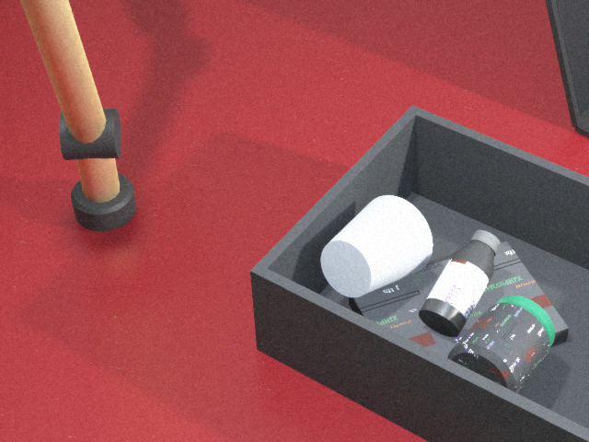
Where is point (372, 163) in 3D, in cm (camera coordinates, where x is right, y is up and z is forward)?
(8.2, 6.1, 136.8)

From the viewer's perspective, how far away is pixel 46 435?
50.07 inches

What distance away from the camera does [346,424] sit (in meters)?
1.27

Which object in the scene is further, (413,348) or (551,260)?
(551,260)

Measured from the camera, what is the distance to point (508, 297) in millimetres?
1263

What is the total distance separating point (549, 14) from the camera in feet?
4.87

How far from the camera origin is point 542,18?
1731mm

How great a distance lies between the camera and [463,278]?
1.29 m

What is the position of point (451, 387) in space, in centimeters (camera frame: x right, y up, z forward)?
(14.3, -15.1, 117.2)

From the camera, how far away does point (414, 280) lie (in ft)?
4.48

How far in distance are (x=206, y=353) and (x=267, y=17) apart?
0.59 meters

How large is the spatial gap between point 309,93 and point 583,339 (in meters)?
0.50

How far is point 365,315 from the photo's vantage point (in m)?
1.33

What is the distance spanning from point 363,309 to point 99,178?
1.089 feet

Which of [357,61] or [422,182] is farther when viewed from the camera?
[357,61]

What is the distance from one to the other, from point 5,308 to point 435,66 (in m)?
0.64

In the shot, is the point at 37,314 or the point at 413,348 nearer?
the point at 413,348
